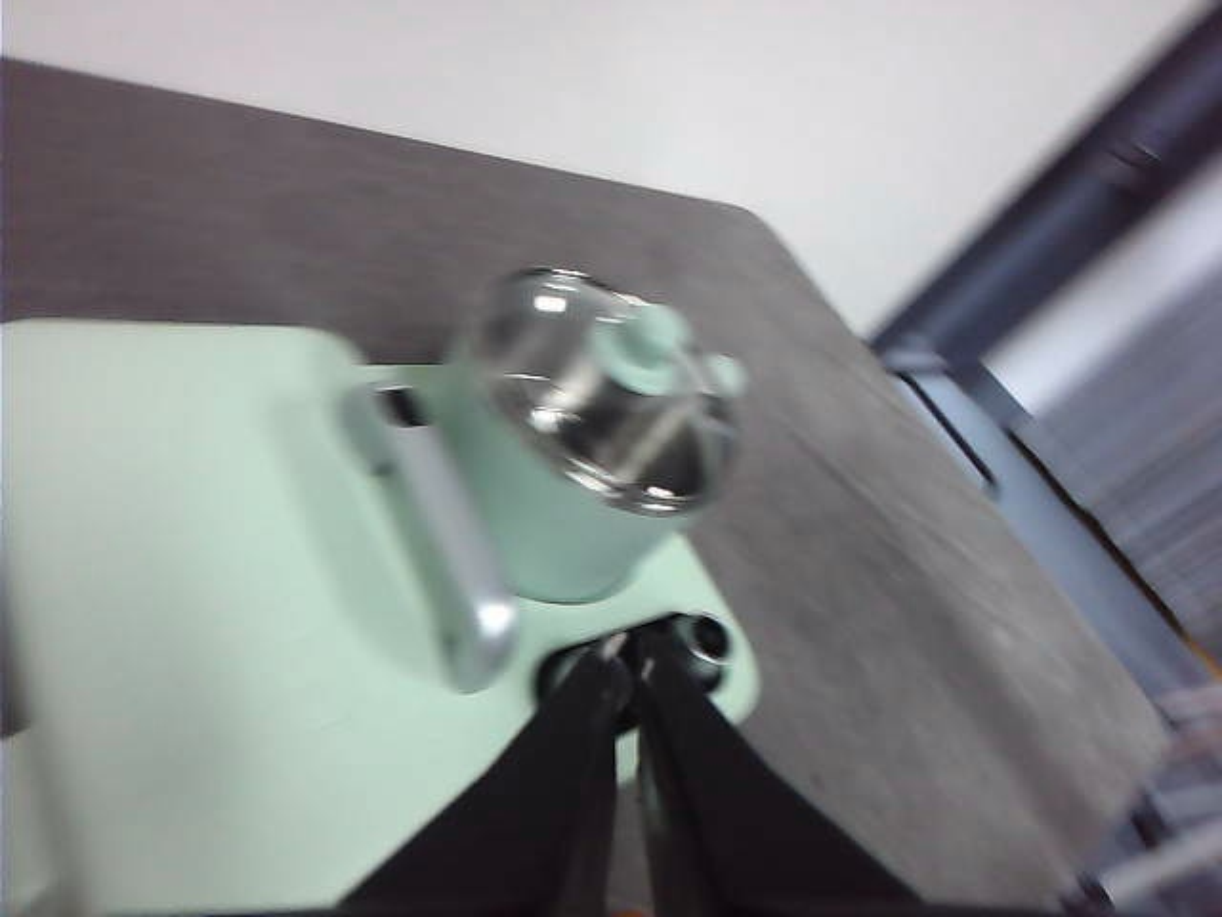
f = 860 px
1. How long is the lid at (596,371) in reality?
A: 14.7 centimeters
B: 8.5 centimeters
A
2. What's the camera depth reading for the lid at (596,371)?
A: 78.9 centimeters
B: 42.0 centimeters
B
